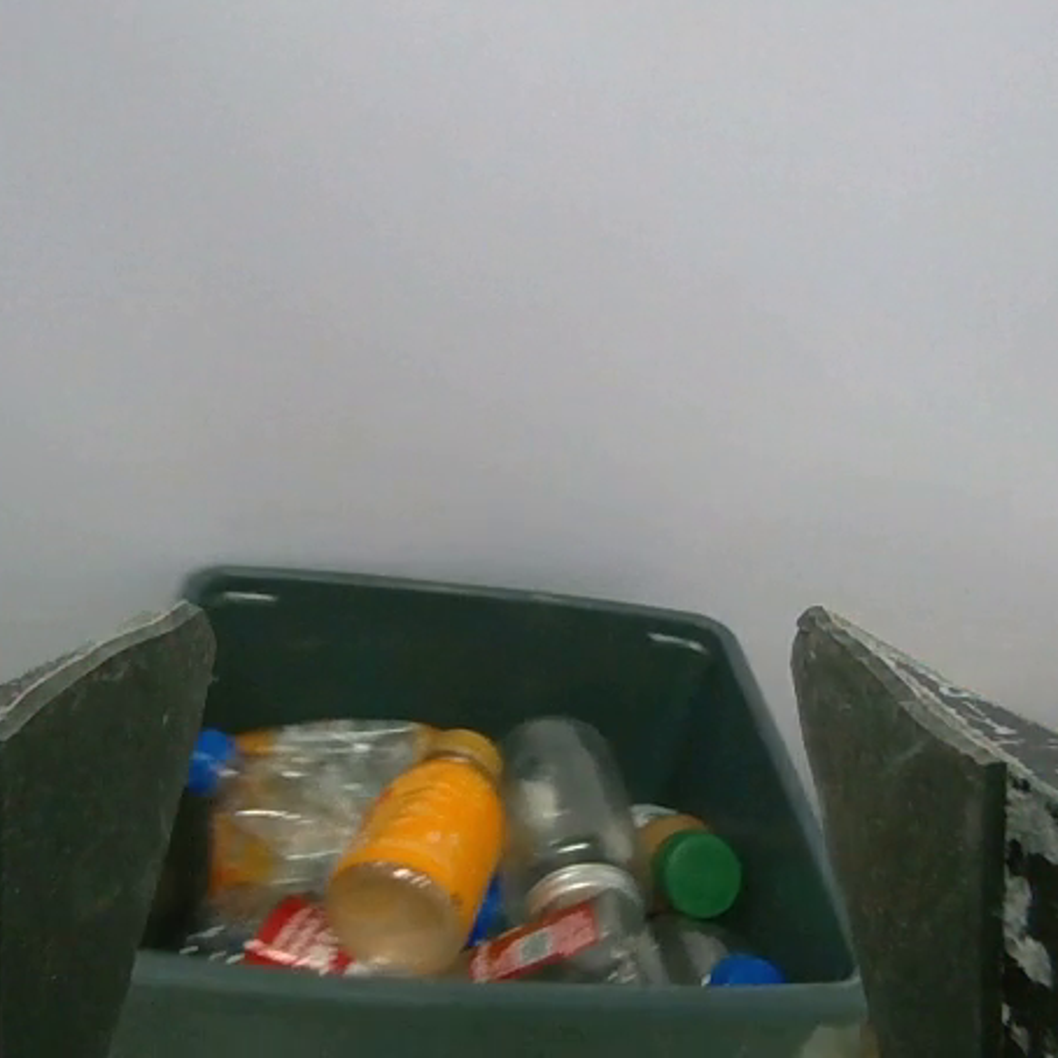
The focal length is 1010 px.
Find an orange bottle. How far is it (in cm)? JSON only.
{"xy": [415, 870], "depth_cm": 41.5}
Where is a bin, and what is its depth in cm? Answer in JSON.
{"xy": [483, 660], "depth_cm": 59.6}
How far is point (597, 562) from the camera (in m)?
0.640
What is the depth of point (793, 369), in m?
0.604
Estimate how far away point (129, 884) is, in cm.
12.0
